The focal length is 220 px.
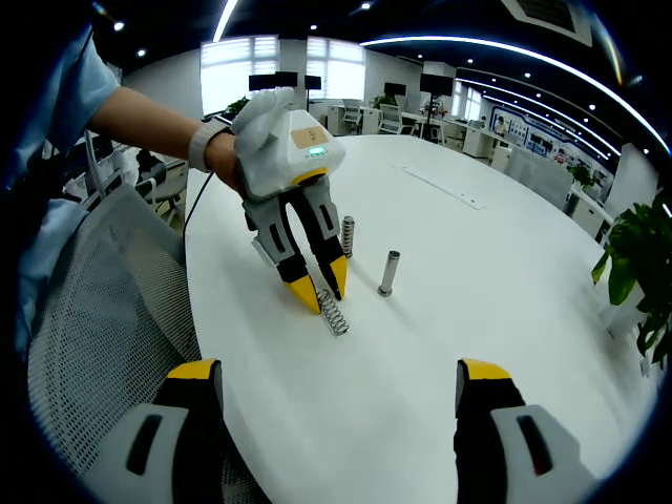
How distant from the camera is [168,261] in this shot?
28.7 centimetres

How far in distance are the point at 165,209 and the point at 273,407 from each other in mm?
2572

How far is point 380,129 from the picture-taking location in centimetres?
320.1

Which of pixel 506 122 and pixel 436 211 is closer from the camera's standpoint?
pixel 436 211

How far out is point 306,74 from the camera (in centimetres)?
339.9

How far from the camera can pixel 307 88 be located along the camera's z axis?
3518mm

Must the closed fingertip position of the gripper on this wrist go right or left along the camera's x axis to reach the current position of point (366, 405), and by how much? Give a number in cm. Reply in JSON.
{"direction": "right", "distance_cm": 1.9}

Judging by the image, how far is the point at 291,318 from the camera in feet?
0.75

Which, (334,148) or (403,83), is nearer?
(334,148)

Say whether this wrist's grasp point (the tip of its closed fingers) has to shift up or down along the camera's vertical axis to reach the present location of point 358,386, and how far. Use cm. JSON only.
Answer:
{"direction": "down", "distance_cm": 5.2}

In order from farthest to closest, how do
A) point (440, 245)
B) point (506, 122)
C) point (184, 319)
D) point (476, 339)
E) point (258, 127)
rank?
point (506, 122) → point (440, 245) → point (184, 319) → point (476, 339) → point (258, 127)

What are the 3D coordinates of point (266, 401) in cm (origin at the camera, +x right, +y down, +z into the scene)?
(-6.5, 12.5, 15.9)

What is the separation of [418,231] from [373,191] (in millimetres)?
162

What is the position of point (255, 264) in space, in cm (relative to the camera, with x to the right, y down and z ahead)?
(-11.6, 0.6, 28.8)

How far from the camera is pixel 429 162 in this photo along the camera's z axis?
27.81 inches

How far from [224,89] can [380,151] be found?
13.780 ft

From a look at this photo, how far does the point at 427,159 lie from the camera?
2.421 ft

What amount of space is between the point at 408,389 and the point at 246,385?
150 millimetres

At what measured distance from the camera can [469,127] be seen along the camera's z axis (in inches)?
147.12

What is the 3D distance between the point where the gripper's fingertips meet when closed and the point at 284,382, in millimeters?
89

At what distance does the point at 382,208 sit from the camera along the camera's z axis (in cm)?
41.4

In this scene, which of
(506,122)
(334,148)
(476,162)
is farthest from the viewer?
(506,122)

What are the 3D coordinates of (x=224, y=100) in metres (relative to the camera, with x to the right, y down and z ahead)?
(-2.201, -3.027, 2.962)

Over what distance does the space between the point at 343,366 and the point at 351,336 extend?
0.113 ft

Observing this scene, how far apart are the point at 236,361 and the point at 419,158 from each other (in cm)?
83.3

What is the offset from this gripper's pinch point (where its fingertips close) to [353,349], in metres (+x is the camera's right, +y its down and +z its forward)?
(0.009, 0.026, 0.079)

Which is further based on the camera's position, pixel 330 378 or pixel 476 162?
pixel 476 162
